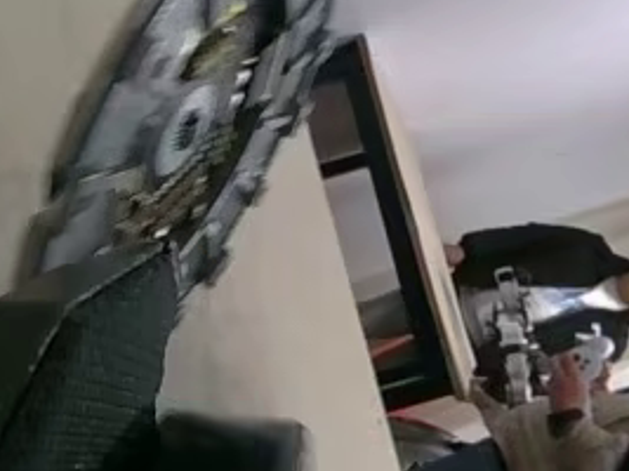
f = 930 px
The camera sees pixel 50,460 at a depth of 0.07 meters.
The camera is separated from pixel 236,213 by 0.17 meters.
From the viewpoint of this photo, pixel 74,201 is 0.10 meters away.
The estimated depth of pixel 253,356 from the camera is 0.35 meters.
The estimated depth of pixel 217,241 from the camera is 0.17 meters.
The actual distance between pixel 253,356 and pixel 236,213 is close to 0.19 meters.
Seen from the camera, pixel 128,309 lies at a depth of 0.09 meters.
